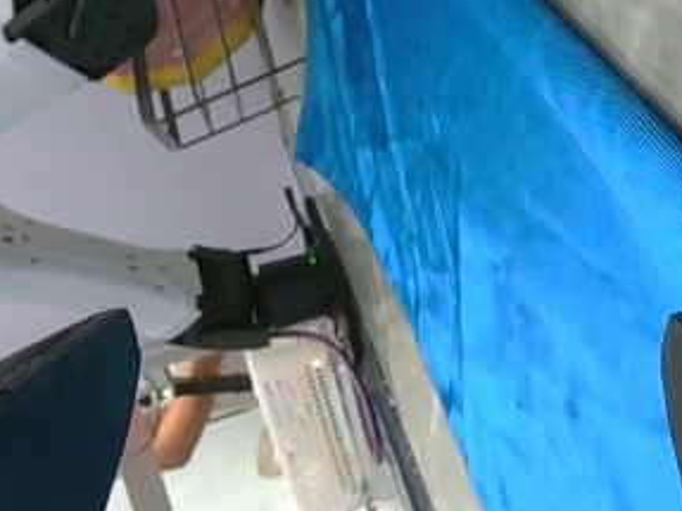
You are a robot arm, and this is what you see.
Tell me the distance from the camera to pixel (369,200). Measure in centimetres. Answer: 47.4
What's the distance to pixel (74,440) from the camera position in centimetres? Answer: 13.2
Pixel (507,409) is how far from the camera in centimetres? Answer: 28.8
Is pixel (379,108) or pixel (542,39) the nearer one? Answer: pixel (542,39)
Estimate how far from the lens pixel (181,436) is. Measure in centimetres. Answer: 149.1
how far away is pixel (369,200) from pixel (74,440)
Measure in centimetres. Answer: 35.0
